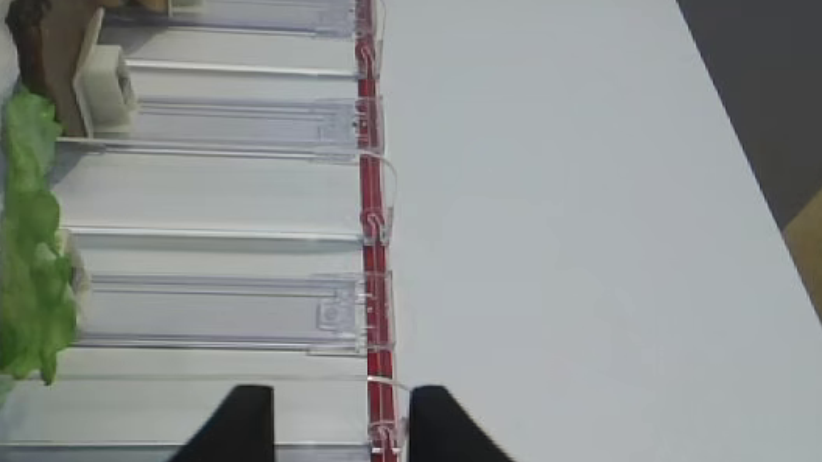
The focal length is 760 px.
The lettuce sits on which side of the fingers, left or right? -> Left.
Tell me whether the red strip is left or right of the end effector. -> Right.
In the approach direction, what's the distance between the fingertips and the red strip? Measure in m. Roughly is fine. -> About 0.24 m.
